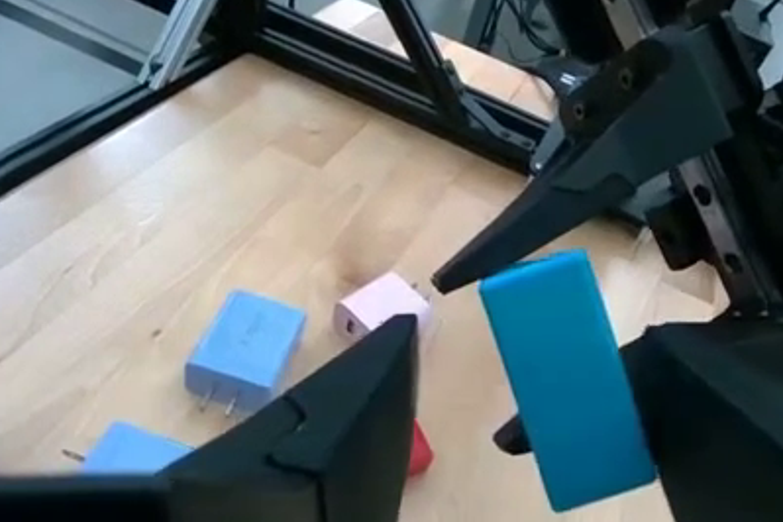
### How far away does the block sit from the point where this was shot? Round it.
0.09 meters, roughly.

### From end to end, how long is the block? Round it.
It comes to about 0.04 meters.

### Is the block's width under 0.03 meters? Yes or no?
yes

